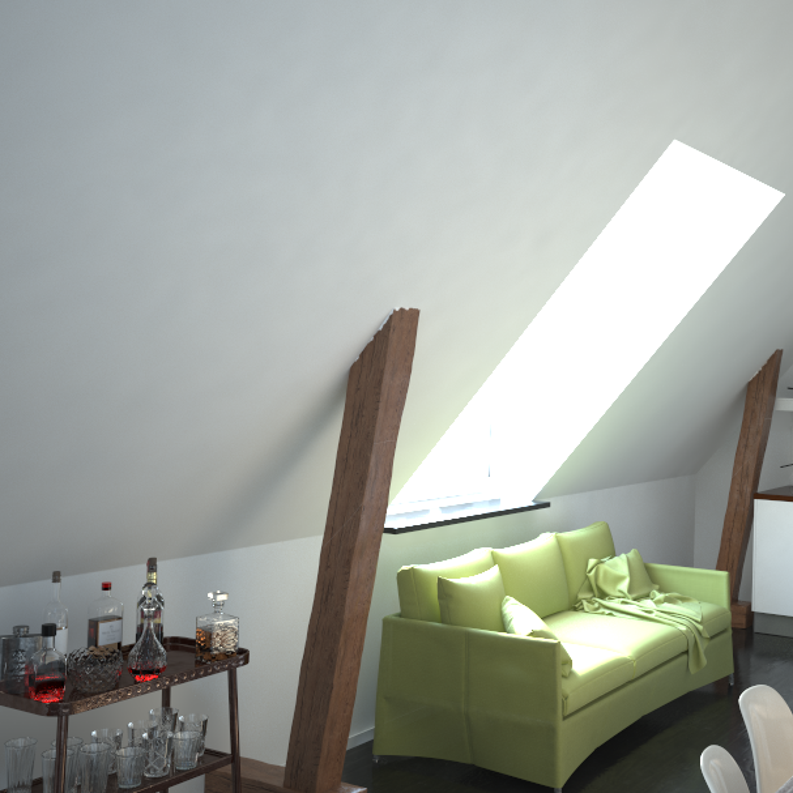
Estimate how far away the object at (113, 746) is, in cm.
352.8
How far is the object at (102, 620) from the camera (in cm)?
358.9
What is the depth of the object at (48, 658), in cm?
321.5
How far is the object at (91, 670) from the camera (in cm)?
334.8
